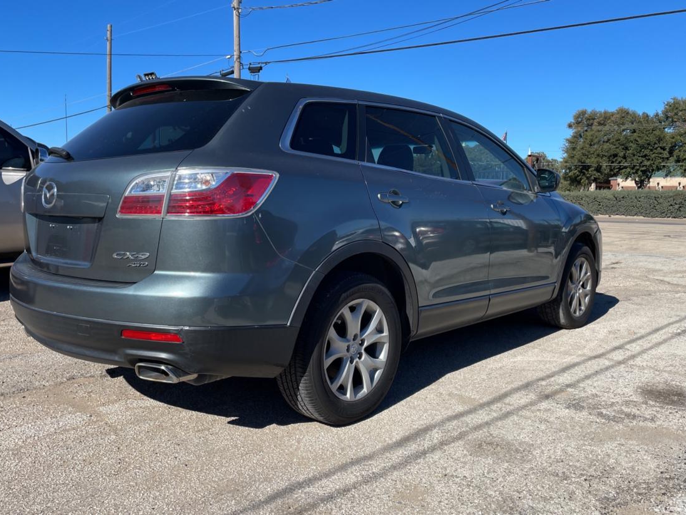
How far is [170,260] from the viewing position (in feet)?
9.01

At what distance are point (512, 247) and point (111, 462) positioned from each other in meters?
3.05

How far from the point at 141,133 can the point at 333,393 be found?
171 cm

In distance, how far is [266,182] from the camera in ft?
9.48

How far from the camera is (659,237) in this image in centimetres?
1849

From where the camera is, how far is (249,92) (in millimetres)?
3256

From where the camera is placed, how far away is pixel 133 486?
2655 mm

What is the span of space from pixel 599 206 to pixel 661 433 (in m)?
44.9

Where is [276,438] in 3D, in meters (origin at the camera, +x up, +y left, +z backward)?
(-0.93, 0.34, -3.19)

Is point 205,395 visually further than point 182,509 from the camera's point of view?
Yes

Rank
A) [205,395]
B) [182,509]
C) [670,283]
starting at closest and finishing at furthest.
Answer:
[182,509] → [205,395] → [670,283]

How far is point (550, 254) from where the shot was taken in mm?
5112

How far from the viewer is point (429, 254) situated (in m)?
3.74

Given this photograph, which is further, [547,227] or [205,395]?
[547,227]

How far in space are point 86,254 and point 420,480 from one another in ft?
6.22

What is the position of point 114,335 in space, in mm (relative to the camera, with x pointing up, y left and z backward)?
(-353, 1036, -2804)

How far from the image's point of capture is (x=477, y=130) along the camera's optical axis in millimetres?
4897

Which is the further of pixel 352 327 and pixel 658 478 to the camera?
pixel 352 327

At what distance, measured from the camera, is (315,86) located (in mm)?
3553

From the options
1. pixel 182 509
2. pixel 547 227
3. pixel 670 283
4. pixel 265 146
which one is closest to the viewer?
pixel 182 509

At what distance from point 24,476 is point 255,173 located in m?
1.68

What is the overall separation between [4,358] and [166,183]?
257 cm

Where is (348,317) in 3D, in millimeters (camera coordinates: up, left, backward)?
(-320, -32, -3285)
